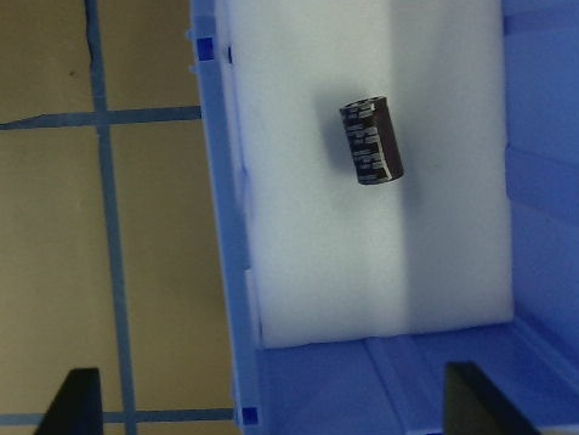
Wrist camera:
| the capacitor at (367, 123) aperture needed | 3.0 cm |
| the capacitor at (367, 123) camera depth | 35.9 cm |
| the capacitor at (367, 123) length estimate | 5.6 cm |
